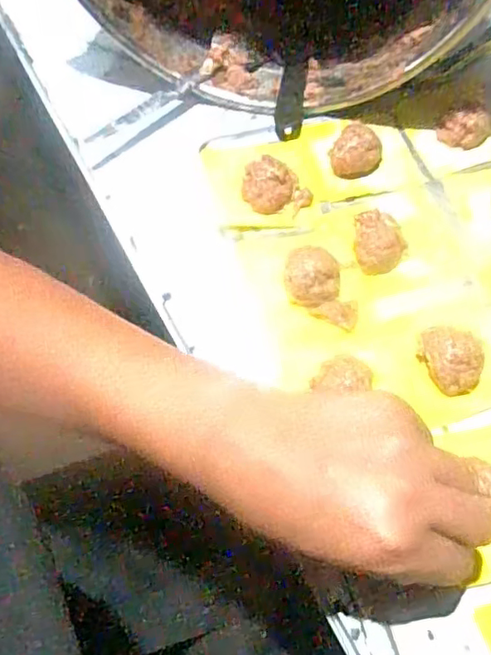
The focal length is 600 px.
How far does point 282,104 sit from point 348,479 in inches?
12.60

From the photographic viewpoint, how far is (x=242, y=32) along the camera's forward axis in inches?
18.56

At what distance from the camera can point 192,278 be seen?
37.8 cm

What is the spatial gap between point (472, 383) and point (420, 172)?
17.0 centimetres

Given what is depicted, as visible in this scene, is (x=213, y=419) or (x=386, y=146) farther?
(x=386, y=146)

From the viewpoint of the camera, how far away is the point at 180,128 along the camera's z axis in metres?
0.451

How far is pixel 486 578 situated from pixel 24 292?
261mm

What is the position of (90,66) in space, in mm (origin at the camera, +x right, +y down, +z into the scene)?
(-124, -210, 508)

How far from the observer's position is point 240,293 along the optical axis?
1.213 feet

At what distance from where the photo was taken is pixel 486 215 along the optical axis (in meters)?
0.393

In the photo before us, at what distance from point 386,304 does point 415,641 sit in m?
0.186

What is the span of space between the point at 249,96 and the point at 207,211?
0.120m

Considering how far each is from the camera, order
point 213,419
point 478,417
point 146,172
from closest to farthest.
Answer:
point 213,419 → point 478,417 → point 146,172

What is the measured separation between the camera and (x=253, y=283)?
1.227ft

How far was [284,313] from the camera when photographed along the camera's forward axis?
357mm

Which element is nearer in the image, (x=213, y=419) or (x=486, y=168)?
(x=213, y=419)

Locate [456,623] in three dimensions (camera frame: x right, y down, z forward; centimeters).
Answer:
(9.7, 13.6, 26.1)

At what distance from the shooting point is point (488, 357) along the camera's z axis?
1.094ft

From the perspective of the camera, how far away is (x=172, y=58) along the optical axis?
469mm

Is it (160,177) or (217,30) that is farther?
(217,30)

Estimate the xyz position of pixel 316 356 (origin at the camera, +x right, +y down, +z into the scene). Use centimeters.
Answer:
(4.1, 1.7, 34.1)

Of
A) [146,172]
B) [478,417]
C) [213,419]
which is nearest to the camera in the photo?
[213,419]

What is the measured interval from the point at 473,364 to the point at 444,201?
0.135 m
